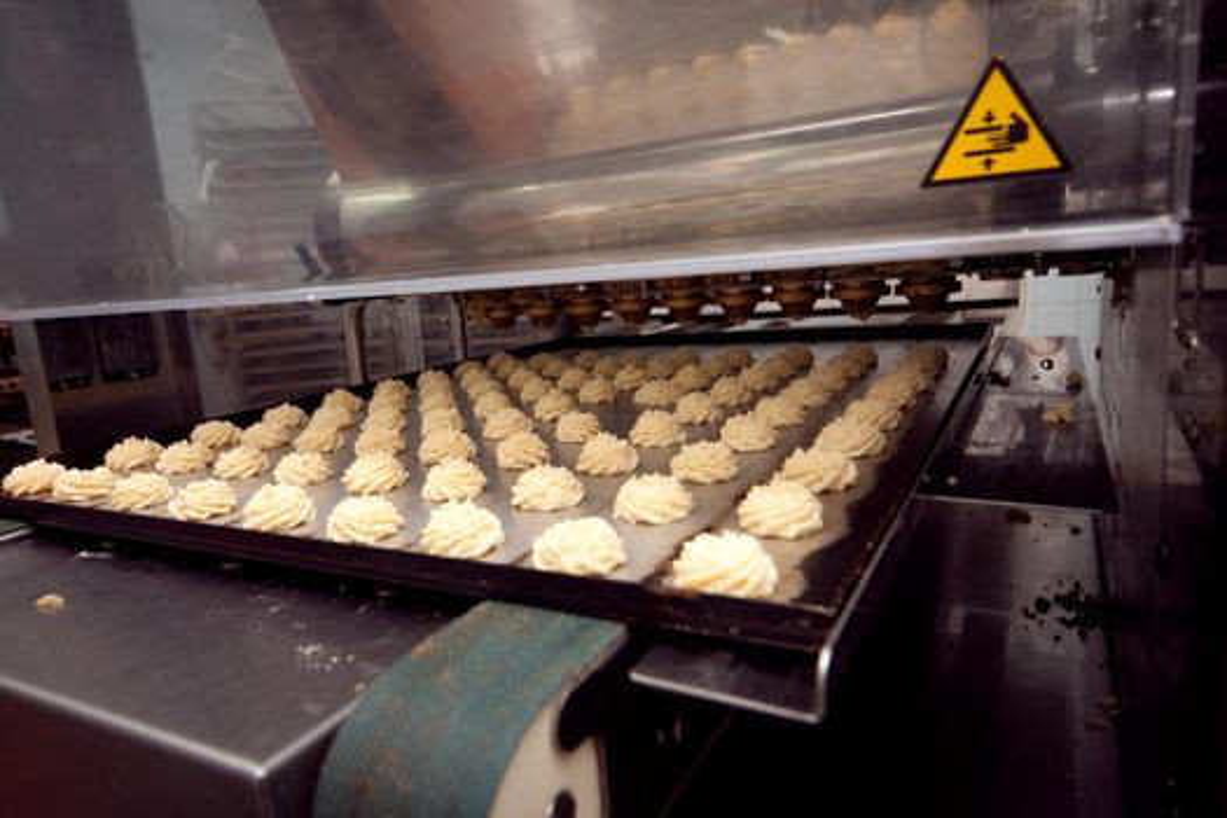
Side to side, the width of the yellow warning sign is about eighty-one millimetres.
A gripper closing on the black triangle border needs an opening of about eighty-five millimetres.
The real-world distance between the black triangle border at [1029, 111] and the yellow warning sign at [996, 136] is approximately twenty-three millimetres.
